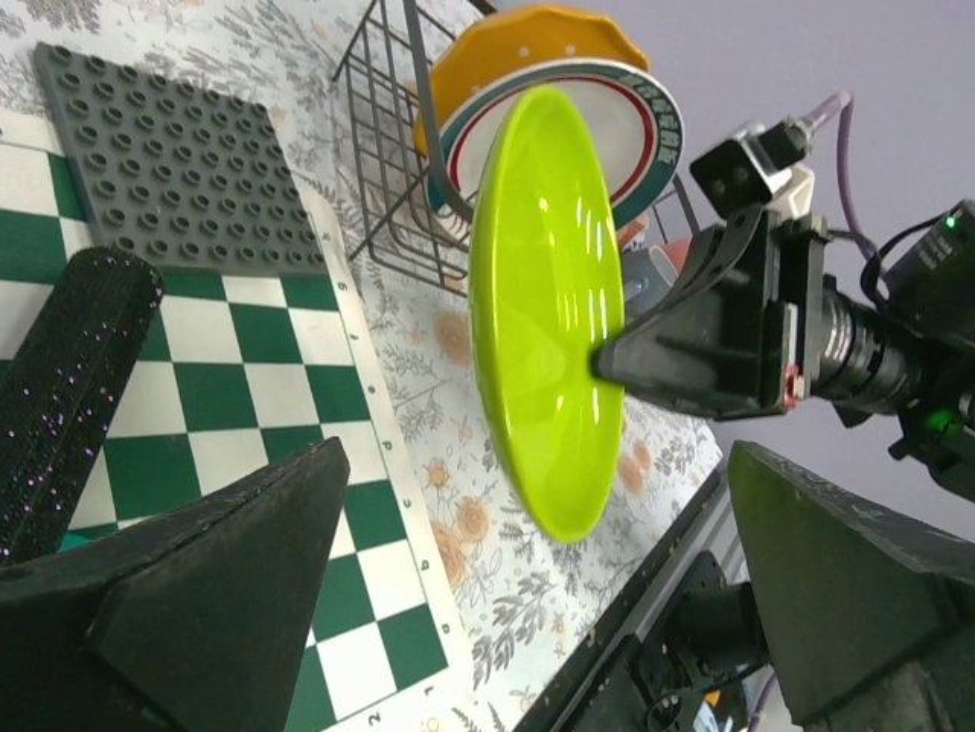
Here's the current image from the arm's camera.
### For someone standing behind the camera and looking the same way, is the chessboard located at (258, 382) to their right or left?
left

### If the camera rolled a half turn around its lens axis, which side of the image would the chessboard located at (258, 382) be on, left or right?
right

